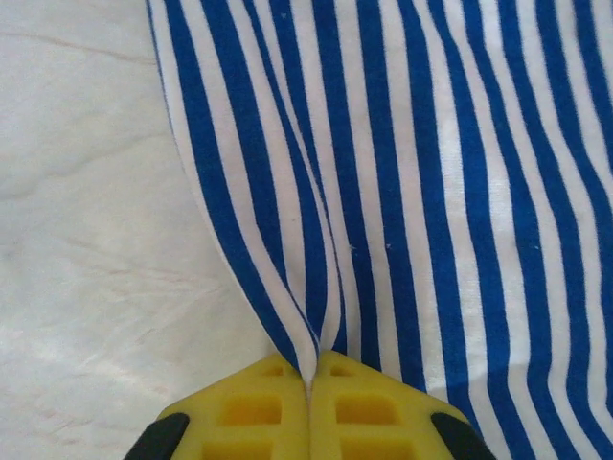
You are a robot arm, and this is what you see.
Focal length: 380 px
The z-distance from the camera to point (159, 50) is 3 in.
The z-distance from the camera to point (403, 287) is 4 in.
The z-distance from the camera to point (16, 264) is 4 in.
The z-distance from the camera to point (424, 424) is 2 in.
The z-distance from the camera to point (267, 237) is 4 in.
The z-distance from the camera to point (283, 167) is 4 in.
